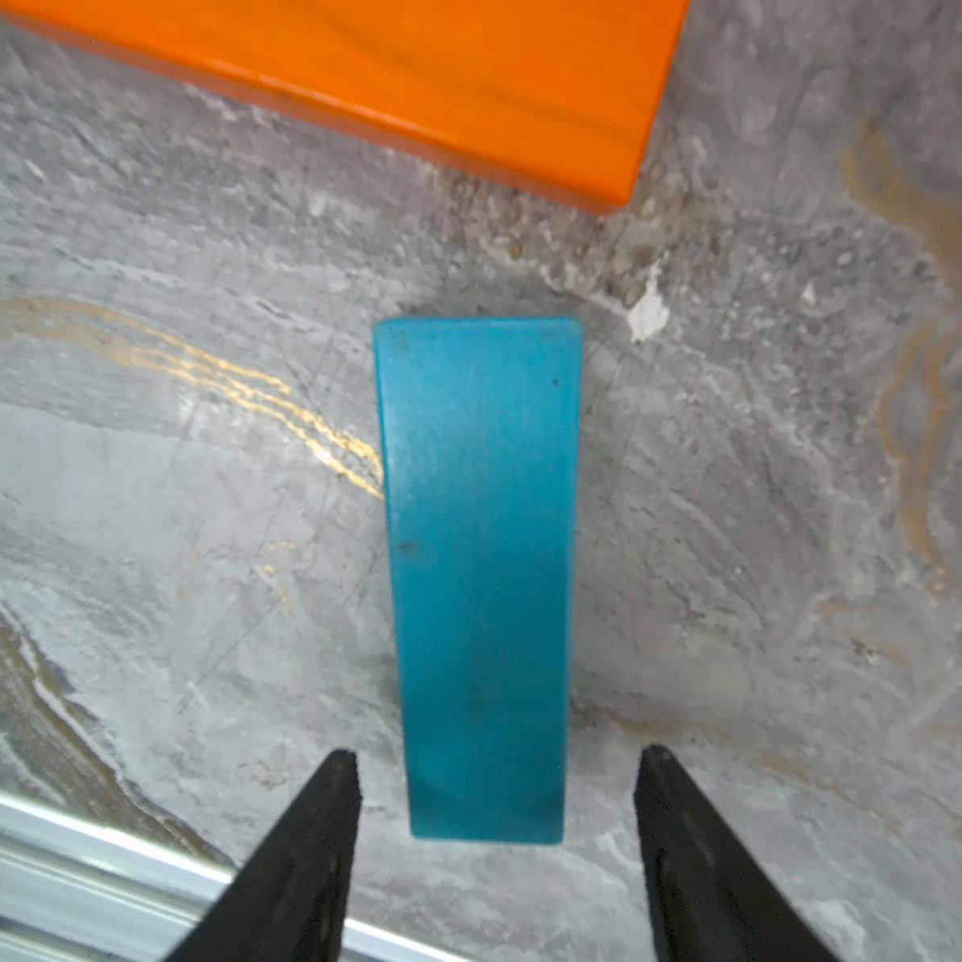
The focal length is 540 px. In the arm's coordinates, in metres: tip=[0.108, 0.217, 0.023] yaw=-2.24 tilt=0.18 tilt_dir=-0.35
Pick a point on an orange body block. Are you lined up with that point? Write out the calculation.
Orange body block: at (520, 91)
Spot straight below the gripper: (507, 777)
Gap right in the picture: about 0.001 m
Gap up in the picture: about 0.099 m
Picture right, in the arm's axes = (cos(yaw), sin(yaw)) = (cos(-2.24), sin(-2.24)) = (-0.620, -0.784)
Picture up, in the arm's axes = (-sin(yaw), cos(yaw)) = (0.784, -0.620)
Move = gap right * picture right + gap up * picture up = 0.001 * (-0.620, -0.784) + 0.099 * (0.784, -0.620) = (0.077, -0.062) m
Target = tip + move = (0.108, 0.217) + (0.077, -0.062) = (0.185, 0.155) m
Length of the move = sqrt(0.077^2 + (-0.062)^2) = 0.099 m
Lined up (within 0.02 m)? 0.099 >= 0.02, so no
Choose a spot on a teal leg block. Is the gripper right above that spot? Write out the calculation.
Teal leg block: at (478, 382)
Spot straight below the gripper: (507, 777)
Gap right in the picture: about -0.004 m
Gap up in the picture: about 0.065 m
Picture right, in the arm's axes = (cos(yaw), sin(yaw)) = (cos(-2.24), sin(-2.24)) = (-0.620, -0.784)
Picture up, in the arm's axes = (-sin(yaw), cos(yaw)) = (0.784, -0.620)
Move = gap right * picture right + gap up * picture up = -0.004 * (-0.620, -0.784) + 0.065 * (0.784, -0.620) = (0.053, -0.037) m
Target = tip + move = (0.108, 0.217) + (0.053, -0.037) = (0.161, 0.180) m
Length of the move = sqrt(0.053^2 + (-0.037)^2) = 0.065 m
Lined up (within 0.02 m)? 0.065 >= 0.02, so no
